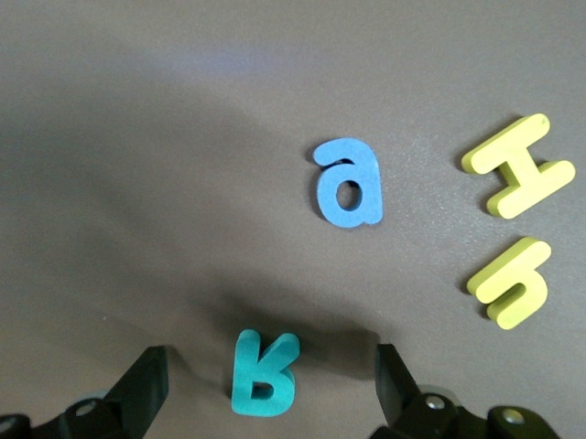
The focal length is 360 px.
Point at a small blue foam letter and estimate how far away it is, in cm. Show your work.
Location: (263, 388)
Edge pixels: (261, 416), (268, 347)
Size in the image = sqrt((268 - 261)**2 + (416 - 347)**2) = 69 px
True size ~ 2.9 cm
Distance = focal length * true size / size in the image = 360 * 2.9 / 69 = 15.1 cm
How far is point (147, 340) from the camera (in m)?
0.147
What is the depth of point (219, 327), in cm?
14.7
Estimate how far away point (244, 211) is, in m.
0.140
